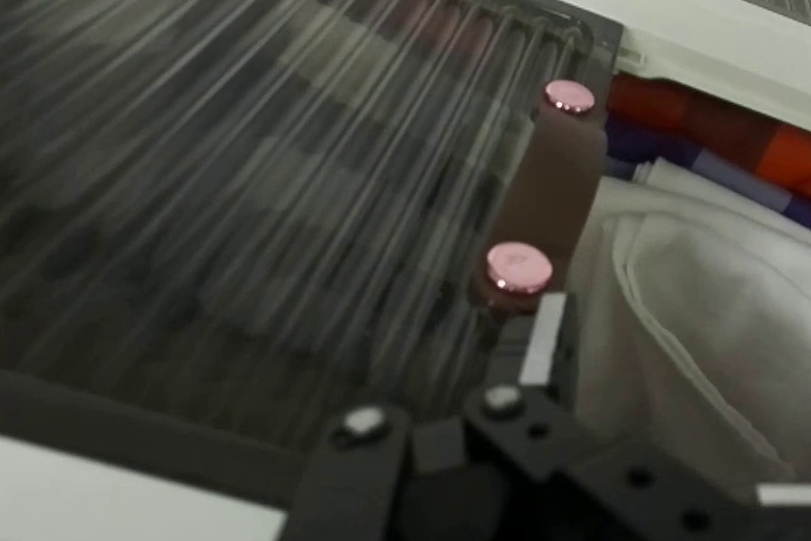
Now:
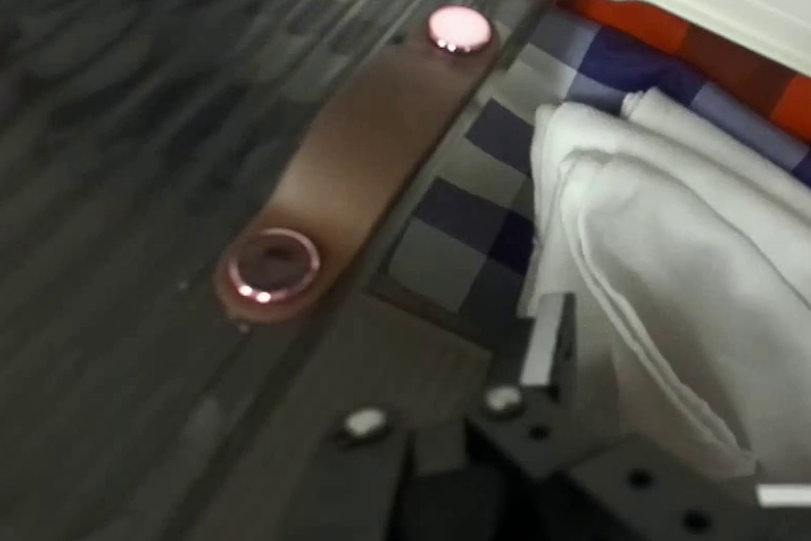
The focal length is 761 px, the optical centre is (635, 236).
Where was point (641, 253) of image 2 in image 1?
[681, 293]
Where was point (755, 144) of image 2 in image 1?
[749, 195]
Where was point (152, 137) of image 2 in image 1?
[366, 196]
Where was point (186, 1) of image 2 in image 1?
[342, 92]
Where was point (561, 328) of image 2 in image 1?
on the gripper
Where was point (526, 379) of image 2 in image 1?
on the gripper
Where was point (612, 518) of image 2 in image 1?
on the gripper
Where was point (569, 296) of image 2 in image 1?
on the gripper
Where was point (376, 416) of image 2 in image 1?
on the gripper
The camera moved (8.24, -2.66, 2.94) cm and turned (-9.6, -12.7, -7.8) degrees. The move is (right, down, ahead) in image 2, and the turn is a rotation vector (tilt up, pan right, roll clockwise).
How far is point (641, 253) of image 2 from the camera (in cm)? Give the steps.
Match in image 1: (681, 293)
Lens distortion: small
With the camera's turn undone = (681, 293) rotated by (9.6, 12.7, 7.8) degrees = (856, 183)
Parallax in x = 856 − 641 = 215 px
Pixels from centre = 856 − 635 = 221 px
Depth = (focal length × move right − pixels from centre × move ahead) ÷ parallax = (761 × 8.24 − 221 × 2.94) ÷ 215 = (6270.64 − 649.74) ÷ 215 = 5620.9 ÷ 215 = 26.1 cm
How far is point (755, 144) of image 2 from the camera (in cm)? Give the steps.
Match in image 1: (749, 195)
Lens distortion: small
With the camera's turn undone = (749, 195) rotated by (9.6, 12.7, 7.8) degrees = (949, 88)
Parallax in x = 949 − 755 = 194 px
Pixels from centre = 949 − 635 = 314 px
Depth = (focal length × move right − pixels from centre × move ahead) ÷ parallax = (761 × 8.24 − 314 × 2.94) ÷ 194 = (6270.64 − 923.16) ÷ 194 = 5347.48 ÷ 194 = 27.6 cm
